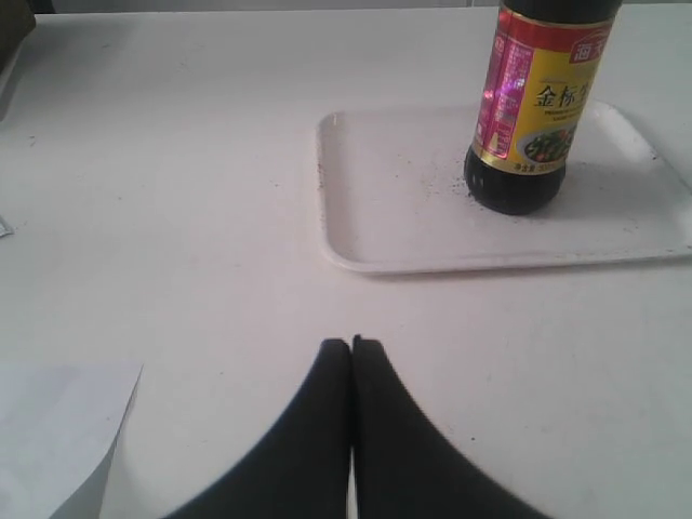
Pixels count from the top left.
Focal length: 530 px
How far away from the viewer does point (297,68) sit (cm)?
54.4 cm
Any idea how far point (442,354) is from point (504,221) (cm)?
12.2 cm
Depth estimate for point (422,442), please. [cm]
7.7 cm
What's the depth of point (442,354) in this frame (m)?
0.284 m
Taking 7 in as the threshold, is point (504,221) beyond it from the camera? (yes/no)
Yes
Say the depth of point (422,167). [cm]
41.1 cm
